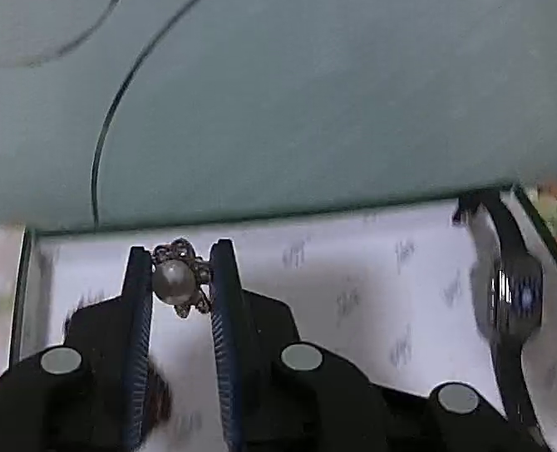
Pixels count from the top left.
which is deeper the surface at x=183, y=344 or the surface at x=99, y=451
Answer: The surface at x=183, y=344 is further.
What's the range from the camera to the surface at x=103, y=39? Roughly is fine.
Answer: 10 inches or so.
Depth of the surface at x=122, y=403 from the viewer? Roughly is fine.
Answer: It's 3 inches away.
the surface at x=376, y=85 or the surface at x=516, y=136 nearer to camera
Answer: The surface at x=376, y=85, I think.
distance camera the surface at x=55, y=375
Roughly is fine.
Answer: The surface at x=55, y=375 sits about 3 inches away.
How far off is the surface at x=183, y=344 from the surface at x=103, y=39? Roughly is fine.
Answer: It comes to 7 inches.
